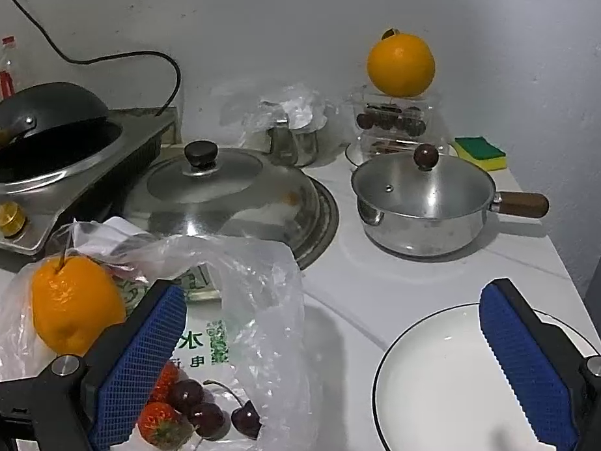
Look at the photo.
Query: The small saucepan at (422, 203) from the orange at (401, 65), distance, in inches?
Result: 7.2 in
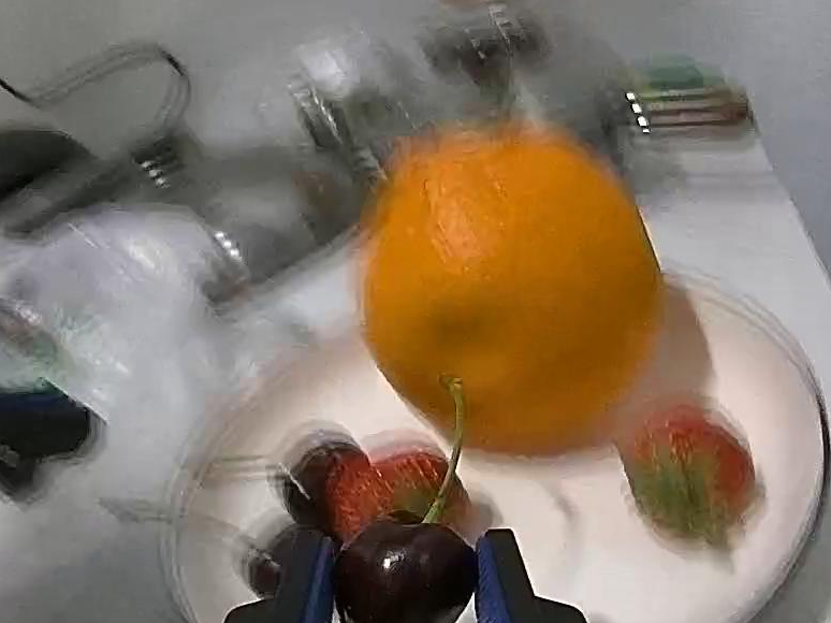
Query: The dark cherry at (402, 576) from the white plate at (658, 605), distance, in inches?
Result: 2.8 in
